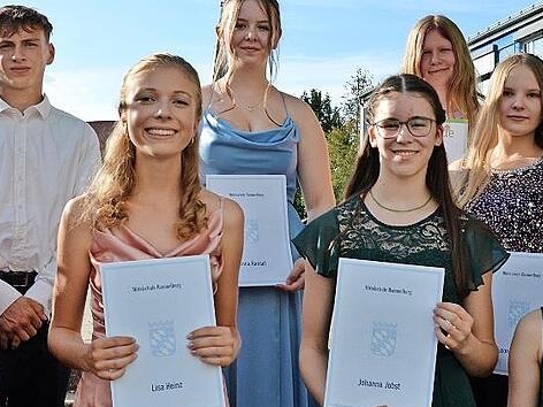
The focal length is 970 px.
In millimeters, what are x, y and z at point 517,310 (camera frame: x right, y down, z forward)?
(888, 389, 3491)

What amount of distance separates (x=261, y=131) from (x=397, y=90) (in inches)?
43.4

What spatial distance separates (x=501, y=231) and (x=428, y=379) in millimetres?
981

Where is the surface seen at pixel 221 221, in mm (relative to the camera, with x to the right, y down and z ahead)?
(-168, 60, 3266)

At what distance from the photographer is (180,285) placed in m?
2.99

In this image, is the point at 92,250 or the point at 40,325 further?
the point at 40,325

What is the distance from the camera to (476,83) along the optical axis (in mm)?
4588

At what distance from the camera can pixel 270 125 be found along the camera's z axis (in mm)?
4175

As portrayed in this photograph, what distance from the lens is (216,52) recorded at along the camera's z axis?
4.37 meters

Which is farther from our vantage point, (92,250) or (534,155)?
(534,155)

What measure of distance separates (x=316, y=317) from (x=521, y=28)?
1436 inches

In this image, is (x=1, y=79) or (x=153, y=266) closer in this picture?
(x=153, y=266)

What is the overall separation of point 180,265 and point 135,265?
5.4 inches

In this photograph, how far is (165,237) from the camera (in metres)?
3.21

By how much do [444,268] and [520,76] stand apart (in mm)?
1207

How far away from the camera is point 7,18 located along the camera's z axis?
13.7ft

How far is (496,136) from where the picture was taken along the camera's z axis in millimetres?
3952

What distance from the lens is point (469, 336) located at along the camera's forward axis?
2912 mm

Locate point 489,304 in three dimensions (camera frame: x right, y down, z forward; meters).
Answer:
(0.69, 0.32, 3.07)

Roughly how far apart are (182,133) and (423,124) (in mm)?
796

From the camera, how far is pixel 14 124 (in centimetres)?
423
